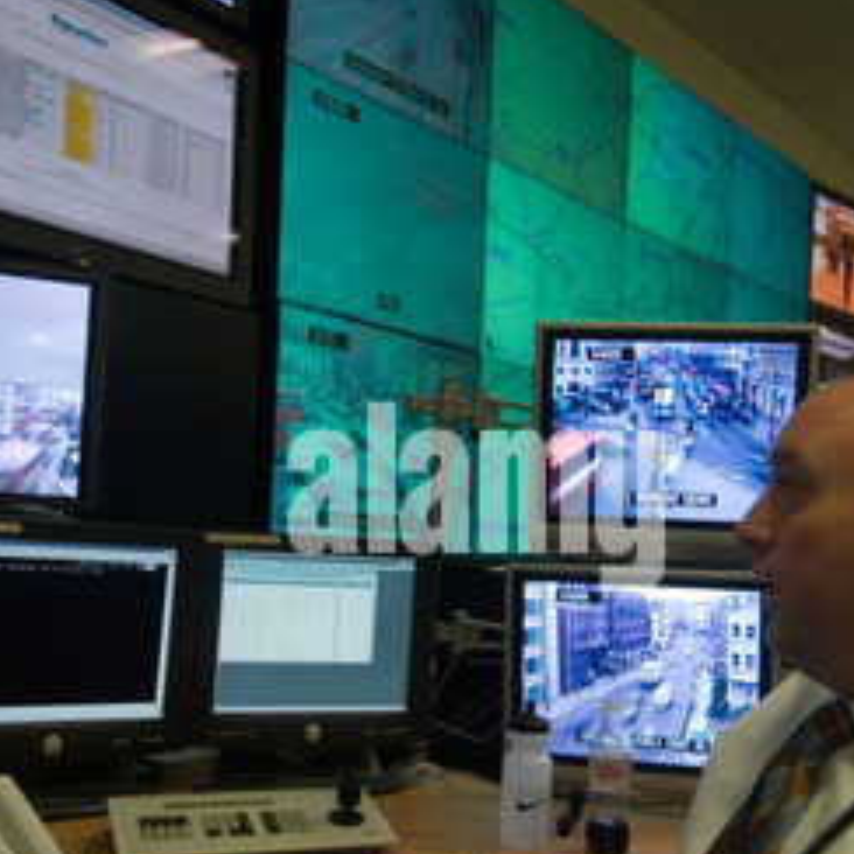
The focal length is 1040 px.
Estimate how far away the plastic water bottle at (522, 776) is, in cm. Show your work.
Edge pixels: (529, 702), (524, 850)
Real size ≈ 22.2 cm
Size in pixels = sqrt((529 - 524)^2 + (850 - 702)^2) = 148 px
Distance = focal length * real size / size in pixels = 1040 * 22.2 / 148 = 156.0 cm
